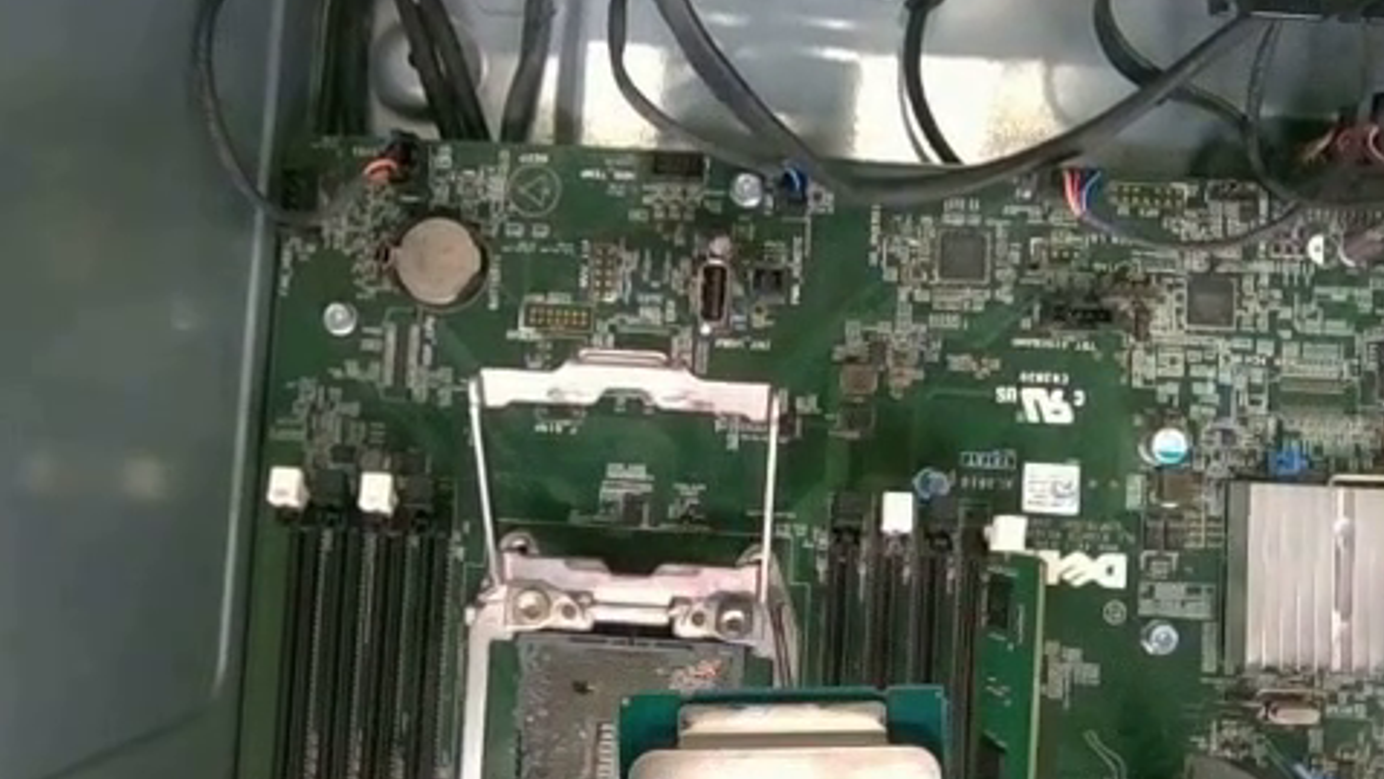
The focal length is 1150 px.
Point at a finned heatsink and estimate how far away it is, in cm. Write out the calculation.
Position in the image: (1339, 574)
Endpoints: (1332, 677), (1336, 486)
Size in the image = sqrt((1336 - 1332)^2 + (677 - 486)^2) = 191 px
Actual size: about 4.2 cm
Depth = focal length * actual size / size in the image = 1150 * 4.2 / 191 = 25.3 cm
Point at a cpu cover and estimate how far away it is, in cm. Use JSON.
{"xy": [635, 595], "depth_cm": 25.8}
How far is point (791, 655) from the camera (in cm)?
26.2
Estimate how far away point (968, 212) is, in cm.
27.1
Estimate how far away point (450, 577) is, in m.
0.27
